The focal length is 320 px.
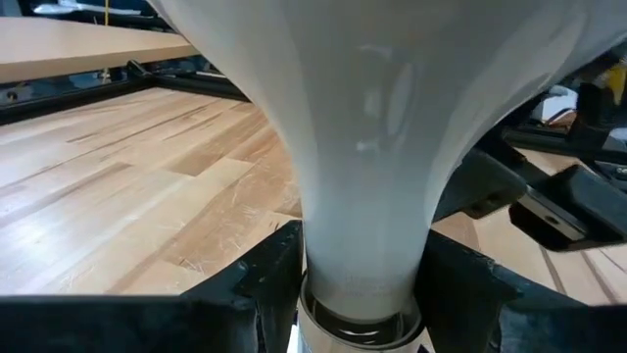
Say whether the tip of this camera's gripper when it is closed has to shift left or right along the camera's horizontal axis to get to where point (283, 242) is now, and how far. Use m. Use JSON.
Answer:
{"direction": "left", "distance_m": 0.019}

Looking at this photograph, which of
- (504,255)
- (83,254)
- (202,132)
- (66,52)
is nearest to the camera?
(83,254)

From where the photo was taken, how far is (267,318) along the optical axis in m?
0.065

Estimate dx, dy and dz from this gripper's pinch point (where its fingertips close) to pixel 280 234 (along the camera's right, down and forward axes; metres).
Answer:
(-0.020, -0.003, -0.020)

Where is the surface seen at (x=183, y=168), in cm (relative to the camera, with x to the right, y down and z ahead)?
(-13.6, -1.2, 32.4)

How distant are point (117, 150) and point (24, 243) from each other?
0.156m

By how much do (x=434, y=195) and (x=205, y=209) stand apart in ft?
0.749

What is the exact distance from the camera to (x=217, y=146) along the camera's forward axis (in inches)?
14.92

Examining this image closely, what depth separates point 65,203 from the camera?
0.821 feet

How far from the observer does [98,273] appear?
193 mm

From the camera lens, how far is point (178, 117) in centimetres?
45.9

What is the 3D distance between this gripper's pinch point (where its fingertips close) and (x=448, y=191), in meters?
0.071

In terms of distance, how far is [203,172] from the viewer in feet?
1.048

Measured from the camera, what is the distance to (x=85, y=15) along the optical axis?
1.724m

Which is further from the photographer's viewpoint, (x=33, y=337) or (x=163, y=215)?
(x=163, y=215)

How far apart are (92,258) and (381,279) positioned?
205 mm

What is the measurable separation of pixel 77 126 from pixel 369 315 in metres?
0.448

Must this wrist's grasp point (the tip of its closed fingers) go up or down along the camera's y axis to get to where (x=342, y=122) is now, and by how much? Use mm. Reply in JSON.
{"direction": "up", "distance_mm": 29}

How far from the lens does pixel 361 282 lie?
79 millimetres

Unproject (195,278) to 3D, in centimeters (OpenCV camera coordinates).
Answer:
(-7.6, 6.2, 19.8)

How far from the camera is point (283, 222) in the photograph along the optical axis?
259 millimetres

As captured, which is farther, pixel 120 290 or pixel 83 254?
pixel 83 254

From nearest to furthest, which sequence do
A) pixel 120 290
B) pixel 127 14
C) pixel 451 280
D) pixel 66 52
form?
1. pixel 451 280
2. pixel 120 290
3. pixel 66 52
4. pixel 127 14

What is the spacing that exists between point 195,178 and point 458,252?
0.275 metres

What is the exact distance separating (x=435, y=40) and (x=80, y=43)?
2.710 ft

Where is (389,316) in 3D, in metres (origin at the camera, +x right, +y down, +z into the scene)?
(0.020, 0.037, 0.086)

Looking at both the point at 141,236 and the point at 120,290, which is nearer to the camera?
the point at 120,290
